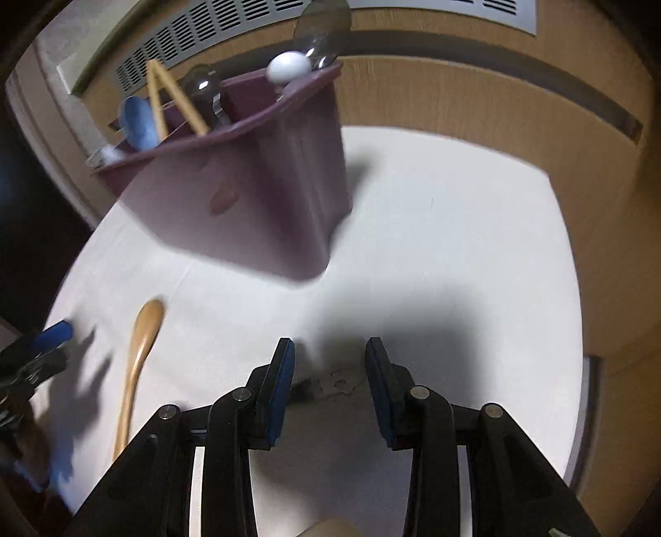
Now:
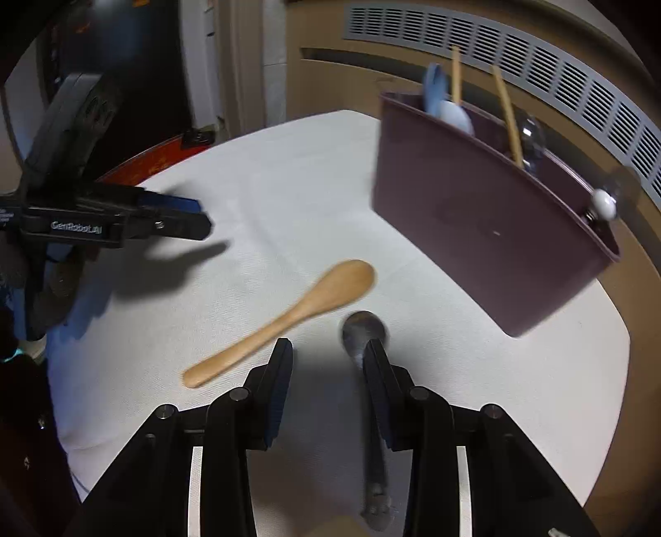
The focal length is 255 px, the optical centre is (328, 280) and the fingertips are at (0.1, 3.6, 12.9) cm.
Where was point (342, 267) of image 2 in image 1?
[140, 316]
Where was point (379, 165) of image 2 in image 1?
[137, 215]
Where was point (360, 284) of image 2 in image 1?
[153, 319]
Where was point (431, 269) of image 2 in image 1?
[205, 264]
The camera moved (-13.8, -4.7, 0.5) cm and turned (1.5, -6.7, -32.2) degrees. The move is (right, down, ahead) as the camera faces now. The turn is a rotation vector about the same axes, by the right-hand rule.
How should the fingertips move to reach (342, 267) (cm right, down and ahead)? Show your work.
Same point in image 1: (140, 316)
Lens distortion: too large to triangulate
Depth ~ 17.9 cm
Right of the camera = (x - centre x) * depth / focal length = (342 - 328) * 17.9 / 255 = 1.0 cm
Down from the camera = (y - centre y) * depth / focal length = (267 - 280) * 17.9 / 255 = -0.9 cm
Offset = (right, down, depth) - fingertips = (1.0, -0.9, 17.9) - (0.1, 3.6, 12.9) = (0.9, -4.5, 5.0) cm
Between the fingers? no
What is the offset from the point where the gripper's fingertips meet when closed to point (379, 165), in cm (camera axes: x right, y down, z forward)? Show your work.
Same point in image 1: (137, 215)
Lens distortion: too large to triangulate
Depth ~ 18.4 cm
Right of the camera ~ 4.0 cm
Down from the camera ~ -9.0 cm
Offset = (right, down, depth) - fingertips = (4.0, -9.0, 18.4) - (0.1, 3.6, 12.9) = (3.9, -12.6, 5.5) cm
Between the fingers? no
